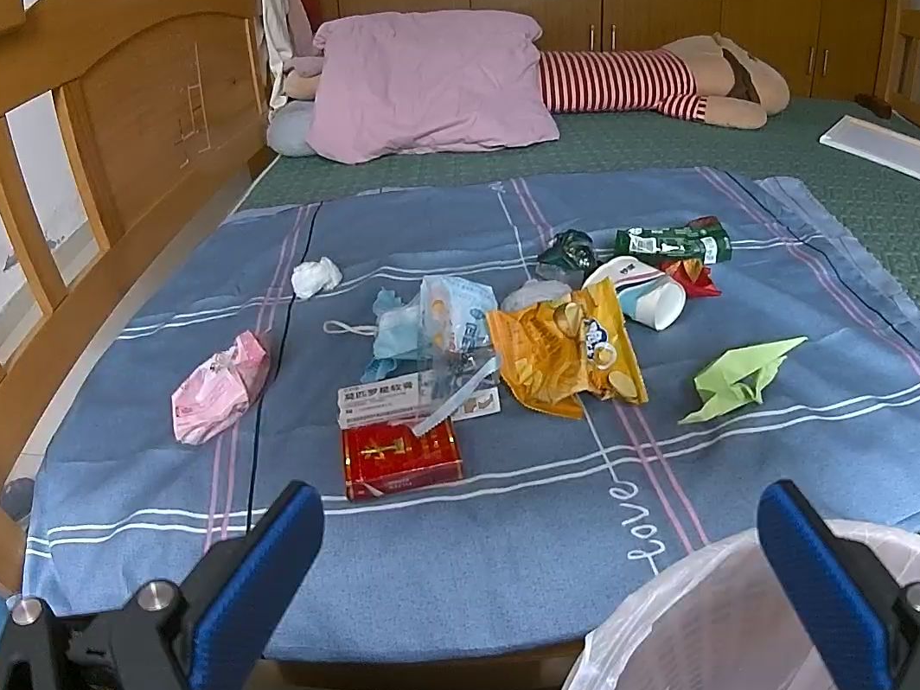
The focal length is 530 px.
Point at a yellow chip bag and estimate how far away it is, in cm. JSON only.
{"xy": [571, 344], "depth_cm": 43.9}
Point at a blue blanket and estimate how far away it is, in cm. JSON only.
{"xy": [884, 426], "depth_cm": 41.0}
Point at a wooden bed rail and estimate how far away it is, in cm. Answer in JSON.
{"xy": [143, 59], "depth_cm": 53.4}
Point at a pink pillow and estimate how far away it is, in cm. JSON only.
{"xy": [441, 79], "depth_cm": 96.6}
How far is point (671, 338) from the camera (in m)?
0.517
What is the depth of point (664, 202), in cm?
76.4
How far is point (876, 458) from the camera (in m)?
0.385
